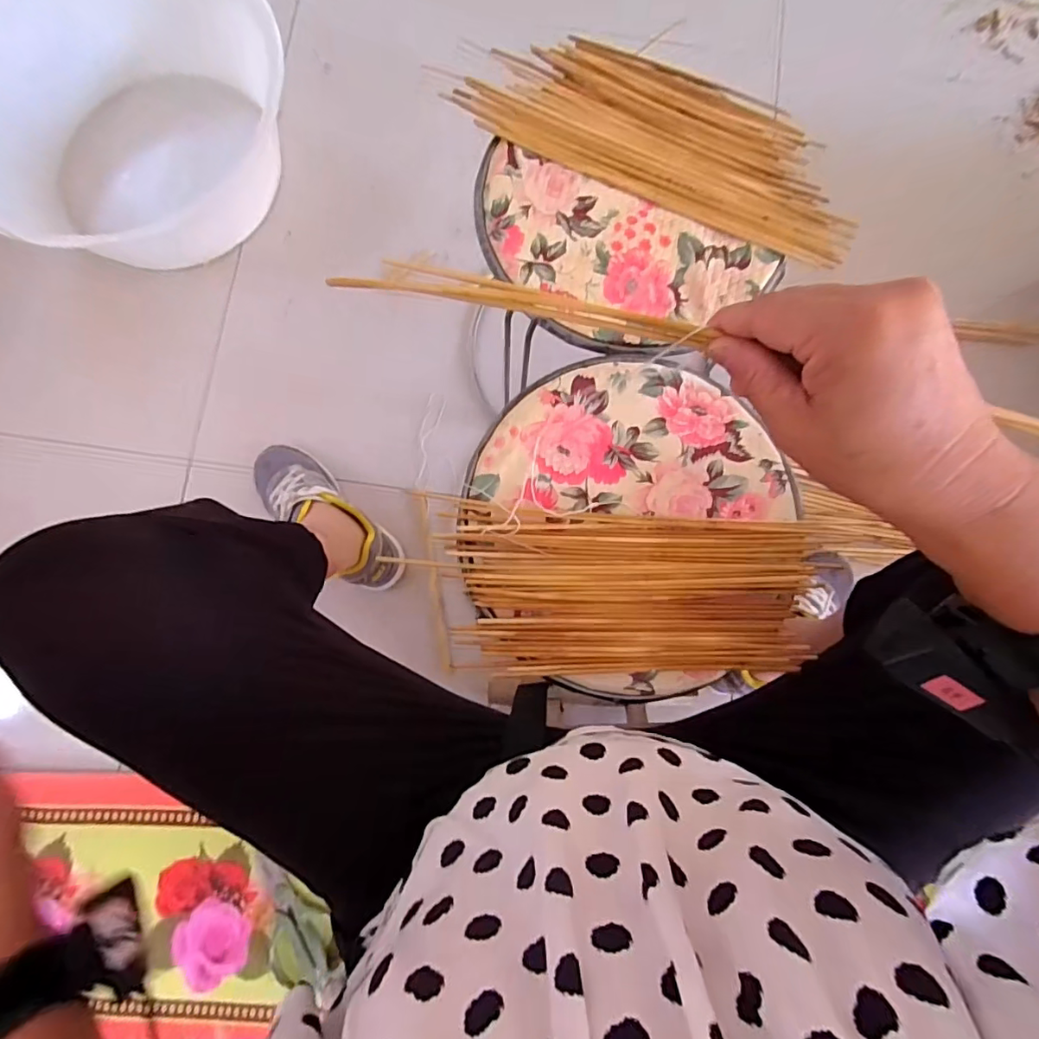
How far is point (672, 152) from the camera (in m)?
0.48
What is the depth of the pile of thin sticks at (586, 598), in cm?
42.7
